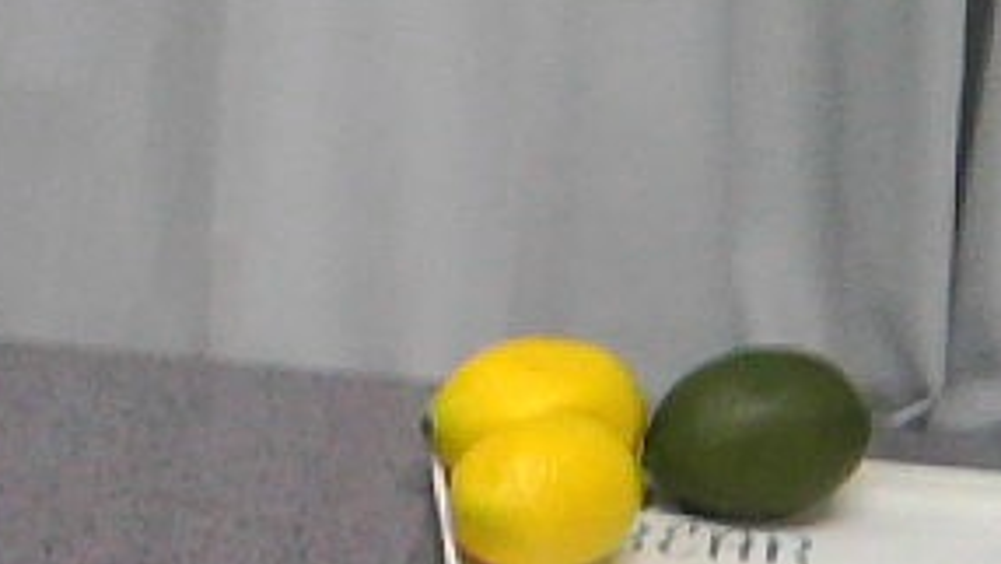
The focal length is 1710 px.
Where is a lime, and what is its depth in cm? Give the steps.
Pixel: (761, 432)
Edges: (645, 434), (869, 434)
Span in the image = 869 − 645 = 224 px
Actual span ≈ 8.3 cm
Depth = focal length × actual span ÷ span in the image = 1710 × 8.3 ÷ 224 = 63.4 cm
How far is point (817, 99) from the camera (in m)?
0.758
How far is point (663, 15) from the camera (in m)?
0.744
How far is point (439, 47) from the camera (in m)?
0.748
